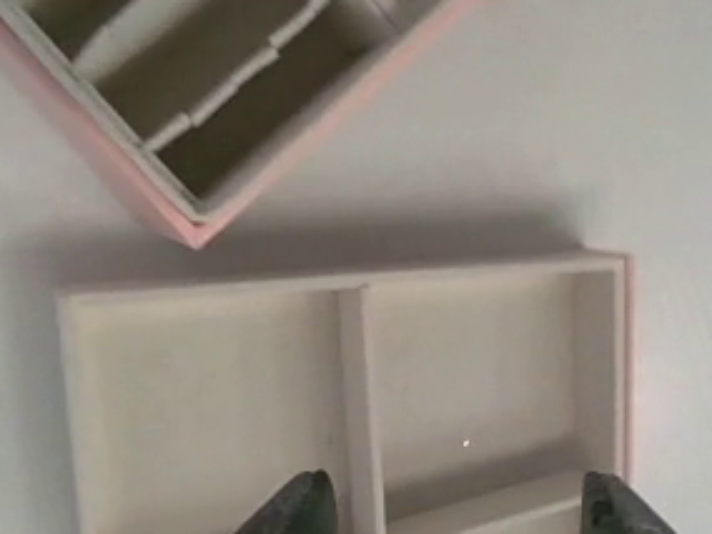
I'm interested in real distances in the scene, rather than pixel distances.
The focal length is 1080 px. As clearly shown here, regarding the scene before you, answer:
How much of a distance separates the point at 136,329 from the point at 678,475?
197 mm

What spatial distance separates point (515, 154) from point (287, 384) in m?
0.10

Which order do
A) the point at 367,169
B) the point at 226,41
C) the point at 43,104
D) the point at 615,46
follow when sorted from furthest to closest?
the point at 615,46 → the point at 367,169 → the point at 43,104 → the point at 226,41

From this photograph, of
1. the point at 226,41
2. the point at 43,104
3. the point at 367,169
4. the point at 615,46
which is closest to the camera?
the point at 226,41

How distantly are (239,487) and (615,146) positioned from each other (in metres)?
0.16

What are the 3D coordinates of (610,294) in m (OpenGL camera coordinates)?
(0.079, -0.009, -0.329)

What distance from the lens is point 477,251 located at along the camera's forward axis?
344 mm

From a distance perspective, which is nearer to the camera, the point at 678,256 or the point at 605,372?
the point at 605,372

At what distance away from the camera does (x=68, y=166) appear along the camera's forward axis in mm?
306

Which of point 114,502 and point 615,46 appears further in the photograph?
point 615,46

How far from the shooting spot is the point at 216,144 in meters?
0.25

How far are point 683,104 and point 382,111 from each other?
10.7cm

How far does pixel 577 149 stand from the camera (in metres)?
0.35

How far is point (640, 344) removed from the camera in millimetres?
366

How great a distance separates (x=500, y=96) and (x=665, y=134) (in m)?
0.06

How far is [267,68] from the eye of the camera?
25.2 cm

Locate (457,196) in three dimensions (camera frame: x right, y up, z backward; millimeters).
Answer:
(32, 22, -340)

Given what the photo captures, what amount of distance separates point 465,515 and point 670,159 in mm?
139

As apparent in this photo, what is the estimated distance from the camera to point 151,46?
24.4cm

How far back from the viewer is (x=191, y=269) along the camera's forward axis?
1.040 ft

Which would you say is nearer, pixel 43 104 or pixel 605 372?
pixel 43 104

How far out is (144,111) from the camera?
242 millimetres

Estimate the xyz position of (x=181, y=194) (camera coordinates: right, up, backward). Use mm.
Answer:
(-36, 15, -232)
